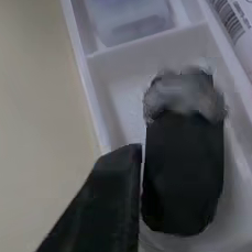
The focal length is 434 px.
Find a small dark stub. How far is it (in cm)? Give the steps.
Position in the image: (185, 144)
Opposite edges: (183, 237), (185, 68)
Size in pixels = sqrt((185 - 183)^2 + (237 - 68)^2) = 169 px
Real size: about 4.0 cm
Depth = focal length * real size / size in pixels = 434 * 4.0 / 169 = 10.3 cm
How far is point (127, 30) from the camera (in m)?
0.136
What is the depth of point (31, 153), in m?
0.132
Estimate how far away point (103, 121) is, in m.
0.132
